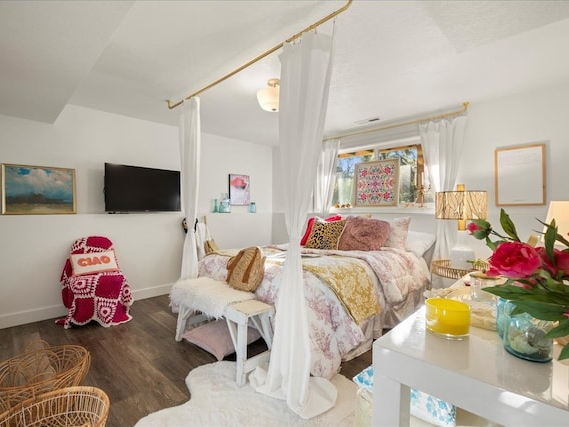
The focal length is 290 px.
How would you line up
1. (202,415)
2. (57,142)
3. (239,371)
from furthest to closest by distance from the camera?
1. (57,142)
2. (239,371)
3. (202,415)

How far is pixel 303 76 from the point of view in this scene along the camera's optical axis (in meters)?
1.71

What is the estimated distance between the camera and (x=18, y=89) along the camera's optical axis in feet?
7.36

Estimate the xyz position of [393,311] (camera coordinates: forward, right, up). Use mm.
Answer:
(2928, 1081, -977)

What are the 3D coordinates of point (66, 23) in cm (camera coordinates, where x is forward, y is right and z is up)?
(148, -115, 100)

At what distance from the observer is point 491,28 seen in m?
1.82

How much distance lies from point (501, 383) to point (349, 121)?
11.8 ft

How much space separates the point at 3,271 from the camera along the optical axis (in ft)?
9.13

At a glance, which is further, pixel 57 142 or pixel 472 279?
pixel 57 142

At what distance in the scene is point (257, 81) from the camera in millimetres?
2687

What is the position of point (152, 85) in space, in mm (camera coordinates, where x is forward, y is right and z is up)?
(2741, -1277, 1235)

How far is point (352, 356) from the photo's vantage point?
2.35 meters

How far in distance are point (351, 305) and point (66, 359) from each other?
6.69 feet

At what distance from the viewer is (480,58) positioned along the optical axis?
2.35m

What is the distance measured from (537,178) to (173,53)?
353 centimetres

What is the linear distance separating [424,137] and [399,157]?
1.61ft

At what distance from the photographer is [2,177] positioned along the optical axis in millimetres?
2833

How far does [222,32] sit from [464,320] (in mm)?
2096

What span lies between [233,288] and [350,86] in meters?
2.17

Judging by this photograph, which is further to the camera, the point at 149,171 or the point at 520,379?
the point at 149,171

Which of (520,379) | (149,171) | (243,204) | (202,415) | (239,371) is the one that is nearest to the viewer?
(520,379)

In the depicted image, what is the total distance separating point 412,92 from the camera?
117 inches

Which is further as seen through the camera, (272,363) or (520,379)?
(272,363)
